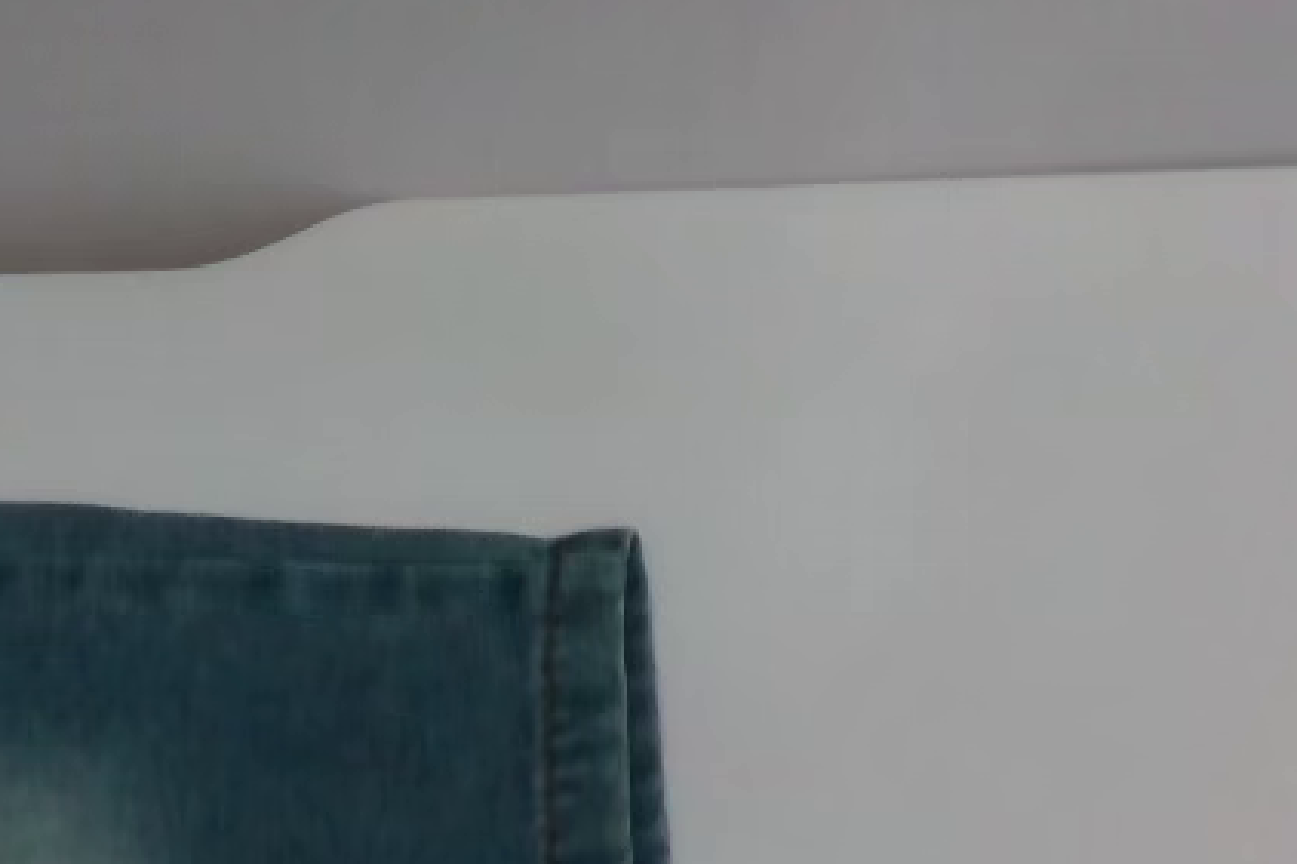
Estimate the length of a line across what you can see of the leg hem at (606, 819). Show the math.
True size ≈ 2.3 cm
Edges: (542, 819), (662, 819)
Size in pixels = 662 - 542 = 120 px
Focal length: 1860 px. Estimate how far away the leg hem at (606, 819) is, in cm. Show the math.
Depth = focal length * true size / size in pixels = 1860 * 2.3 / 120 = 35.6 cm
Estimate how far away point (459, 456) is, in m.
0.44
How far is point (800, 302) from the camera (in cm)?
46.1
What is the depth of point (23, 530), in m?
0.44
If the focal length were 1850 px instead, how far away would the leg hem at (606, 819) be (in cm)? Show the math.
Depth = focal length * true size / size in pixels = 1850 * 2.3 / 120 = 35.5 cm
